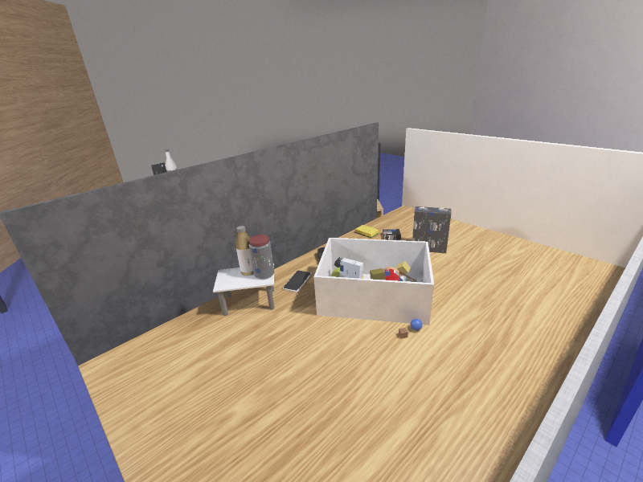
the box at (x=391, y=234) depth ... 177 centimeters
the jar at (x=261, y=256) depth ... 125 centimeters
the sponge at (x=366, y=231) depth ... 182 centimeters
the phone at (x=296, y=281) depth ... 148 centimeters
